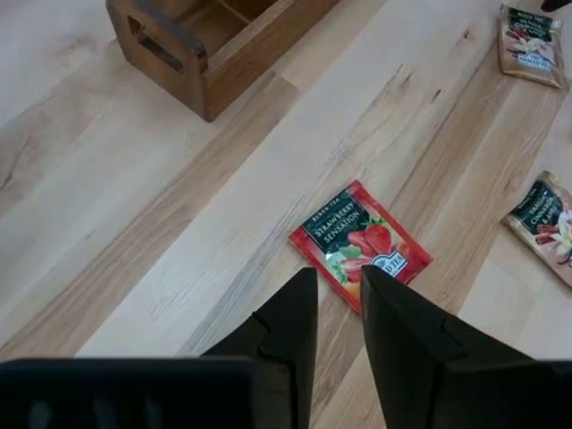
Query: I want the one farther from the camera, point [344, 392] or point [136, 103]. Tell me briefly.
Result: I'd go with point [136, 103].
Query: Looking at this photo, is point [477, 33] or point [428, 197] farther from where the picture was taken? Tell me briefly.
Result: It would be point [477, 33].
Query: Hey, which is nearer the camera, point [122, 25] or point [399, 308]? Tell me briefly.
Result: The closer one is point [399, 308].
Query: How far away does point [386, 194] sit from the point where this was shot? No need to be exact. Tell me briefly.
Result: 270 mm or so.
